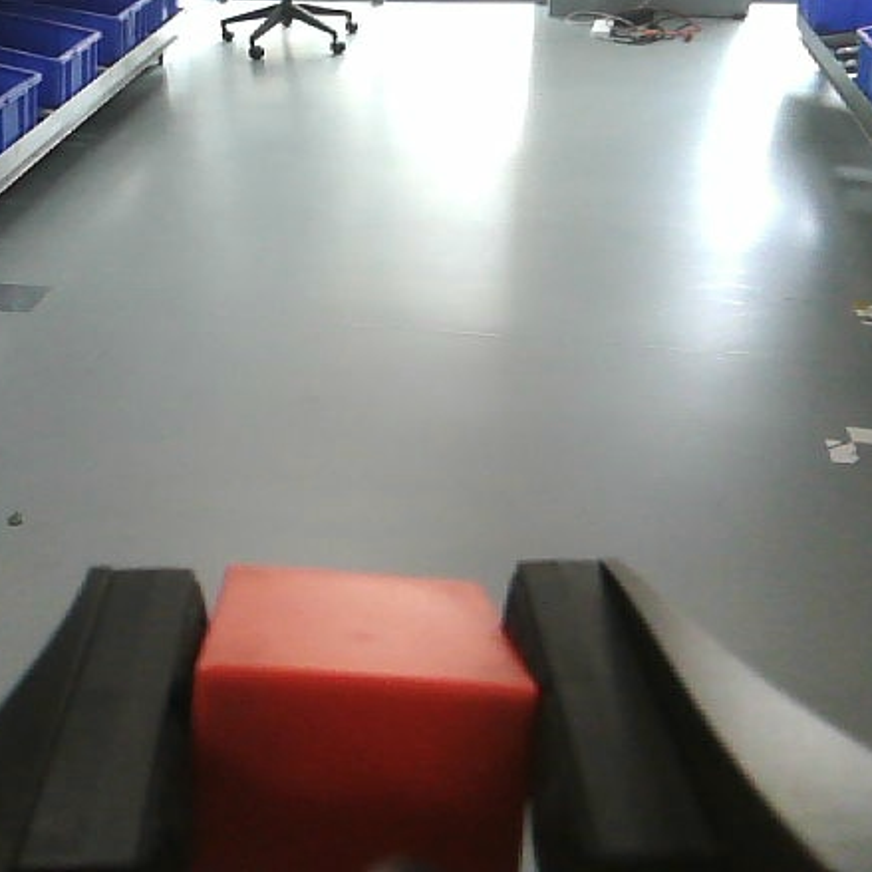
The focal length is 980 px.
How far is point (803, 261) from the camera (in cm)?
241.4
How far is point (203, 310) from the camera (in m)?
2.306
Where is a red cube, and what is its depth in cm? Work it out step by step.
Pixel: (366, 702)
Edge pixels: (193, 719), (531, 719)
Size in pixels = 531 − 193 = 338 px
Actual size ≈ 3.3 cm
Distance = focal length × actual size / size in pixels = 980 × 3.3 / 338 = 9.6 cm
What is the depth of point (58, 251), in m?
2.618
